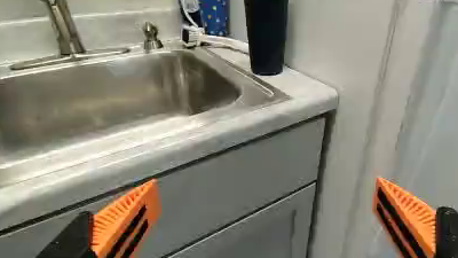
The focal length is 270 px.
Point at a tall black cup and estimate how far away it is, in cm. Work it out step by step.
Location: (265, 28)
Endpoints: (246, 29), (286, 29)
Apparent size = 286 − 246 = 40 px
Real size ≈ 7.7 cm
Distance from the camera = focal length × real size ÷ apparent size = 270 × 7.7 ÷ 40 = 52.0 cm
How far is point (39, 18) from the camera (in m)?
0.673
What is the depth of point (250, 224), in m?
0.518
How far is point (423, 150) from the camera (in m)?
0.416
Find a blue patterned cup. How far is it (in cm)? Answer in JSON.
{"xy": [215, 10], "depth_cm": 74.4}
